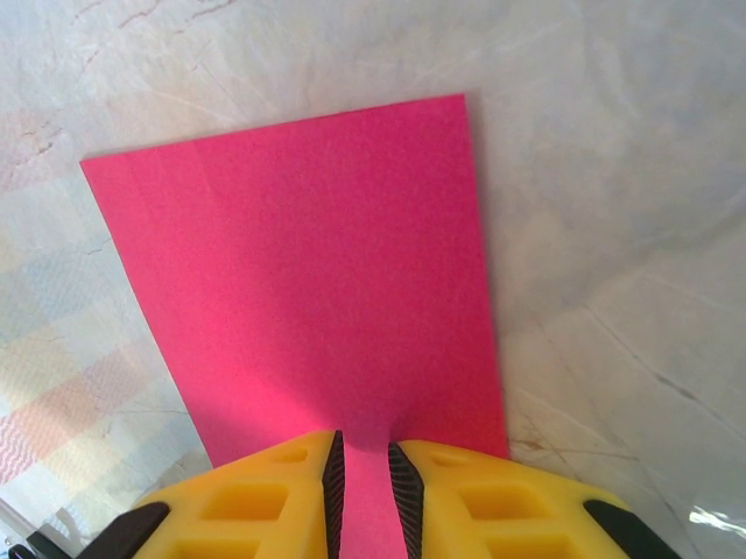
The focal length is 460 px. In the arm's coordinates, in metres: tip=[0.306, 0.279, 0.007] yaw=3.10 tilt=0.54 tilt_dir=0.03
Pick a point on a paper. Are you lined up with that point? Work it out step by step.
Paper: pixel (304, 256)
Going straight down, the gripper lands at: (376, 451)
Gap right in the image ≈ -0.014 m
Gap up in the image ≈ 0.041 m
Image right, in the arm's axes = (cos(yaw), sin(yaw)) = (cos(3.10), sin(3.10)) = (-0.999, 0.042)
Image up, in the arm's axes = (-sin(yaw), cos(yaw)) = (-0.042, -0.999)
Move = gap right × image right + gap up × image up = -0.014 × (-0.999, 0.042) + 0.041 × (-0.042, -0.999) = (0.012, -0.042) m
Goal = tip + move = (0.306, 0.279) + (0.012, -0.042) = (0.318, 0.237) m
Distance to move = √(0.012² + (-0.042)²) = 0.044 m
Lined up (within 0.02 m)? 0.044 ≥ 0.02, so no
